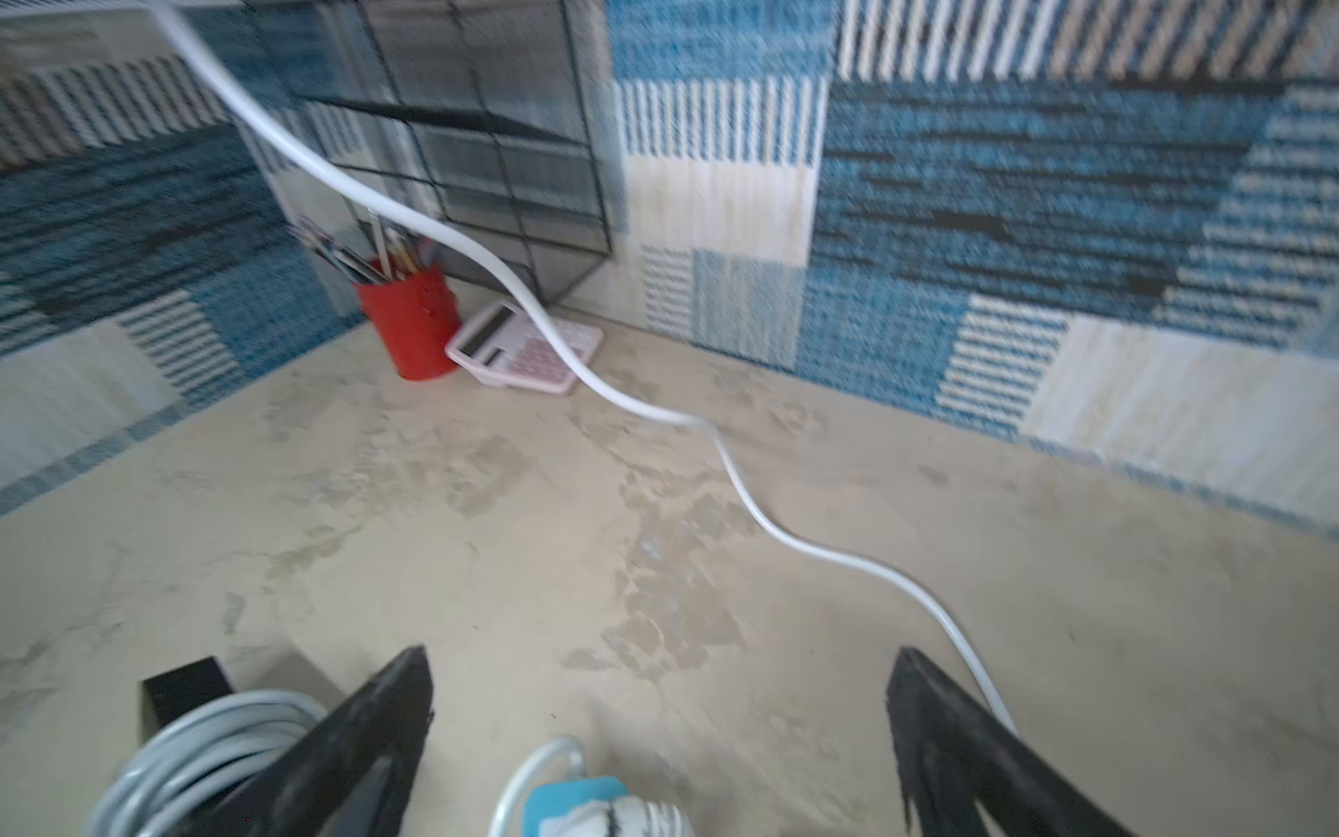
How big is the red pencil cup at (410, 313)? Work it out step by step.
Real size ≈ 11.0 cm
Opposite edges: (402, 279), (426, 378)
Size in the image = √((426 − 402)² + (378 − 279)²) = 102 px
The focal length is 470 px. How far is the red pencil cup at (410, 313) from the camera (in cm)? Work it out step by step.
Depth = focal length × real size / size in the image = 470 × 11.0 / 102 = 50.7 cm
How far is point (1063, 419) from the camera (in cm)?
40.1
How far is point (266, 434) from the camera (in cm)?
51.2
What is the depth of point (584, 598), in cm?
34.0
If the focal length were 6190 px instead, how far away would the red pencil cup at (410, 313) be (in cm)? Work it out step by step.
Depth = focal length × real size / size in the image = 6190 × 11.0 / 102 = 667.5 cm
